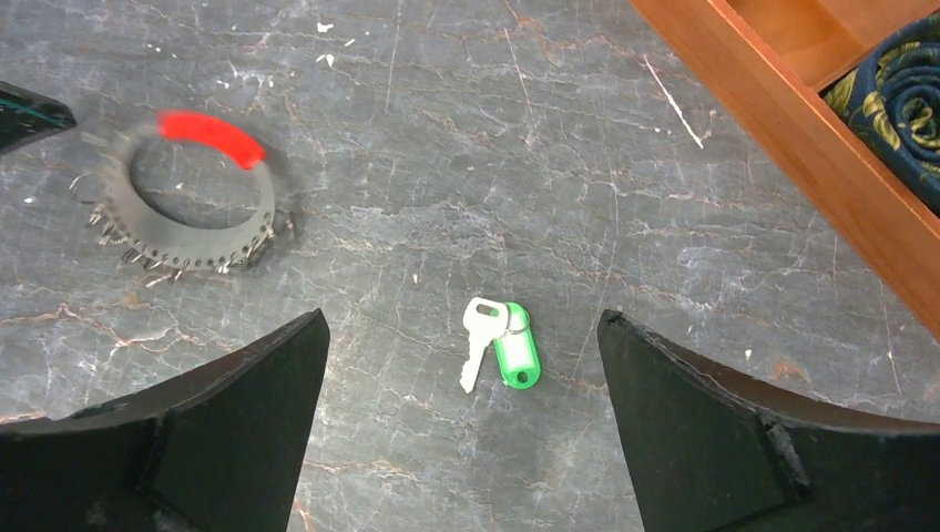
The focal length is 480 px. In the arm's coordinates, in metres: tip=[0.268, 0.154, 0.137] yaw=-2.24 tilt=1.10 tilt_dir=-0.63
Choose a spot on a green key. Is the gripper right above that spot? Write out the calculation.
Green key: pixel (517, 355)
Going straight down, the gripper lands at: (484, 342)
Offset right in the picture ≈ 0.018 m
Offset up in the picture ≈ -0.008 m
Picture right, in the arm's axes = (cos(yaw), sin(yaw)) = (cos(-2.24), sin(-2.24)) = (-0.620, -0.784)
Picture up, in the arm's axes = (-sin(yaw), cos(yaw)) = (0.784, -0.620)
Move = offset right * picture right + offset up * picture up = 0.018 * (-0.620, -0.784) + (-0.008) * (0.784, -0.620) = (-0.017, -0.009) m
New position = tip + move = (0.268, 0.154) + (-0.017, -0.009) = (0.251, 0.145) m
Length of the move = sqrt((-0.017)^2 + (-0.009)^2) = 0.019 m
Lined up (within 0.02 m)? 0.019 < 0.02, so yes
